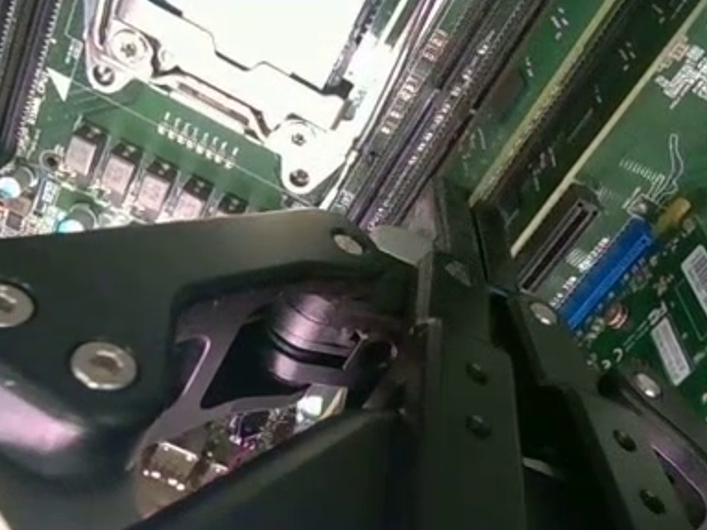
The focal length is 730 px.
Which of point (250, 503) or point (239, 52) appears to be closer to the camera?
point (250, 503)

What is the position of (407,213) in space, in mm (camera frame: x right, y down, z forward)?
(15, -14, 201)

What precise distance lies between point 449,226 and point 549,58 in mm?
50

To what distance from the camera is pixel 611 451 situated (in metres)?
0.09

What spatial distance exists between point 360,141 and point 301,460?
0.12 meters

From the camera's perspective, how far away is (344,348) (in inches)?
4.65

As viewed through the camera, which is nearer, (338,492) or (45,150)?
(338,492)

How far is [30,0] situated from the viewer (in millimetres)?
181

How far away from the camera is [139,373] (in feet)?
0.25

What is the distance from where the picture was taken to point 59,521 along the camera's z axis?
0.07 metres

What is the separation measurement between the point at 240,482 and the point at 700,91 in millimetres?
153

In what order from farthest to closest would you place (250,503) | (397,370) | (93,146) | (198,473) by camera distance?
(198,473)
(93,146)
(397,370)
(250,503)

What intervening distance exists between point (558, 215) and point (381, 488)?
0.427ft

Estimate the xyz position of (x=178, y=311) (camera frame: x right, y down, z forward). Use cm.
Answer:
(-2.0, 0.5, 8.8)

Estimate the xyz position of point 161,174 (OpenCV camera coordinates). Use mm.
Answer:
(-51, -24, 201)

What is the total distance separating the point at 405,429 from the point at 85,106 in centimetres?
14.8

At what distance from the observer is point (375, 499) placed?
78 millimetres

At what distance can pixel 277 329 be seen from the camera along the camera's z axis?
114 millimetres

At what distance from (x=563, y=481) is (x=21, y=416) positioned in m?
0.06

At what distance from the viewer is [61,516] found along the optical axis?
0.226 ft

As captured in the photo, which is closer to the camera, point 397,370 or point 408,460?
point 408,460

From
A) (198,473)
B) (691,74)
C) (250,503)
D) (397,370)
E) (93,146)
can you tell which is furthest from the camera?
(198,473)

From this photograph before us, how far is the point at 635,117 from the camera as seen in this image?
180 millimetres
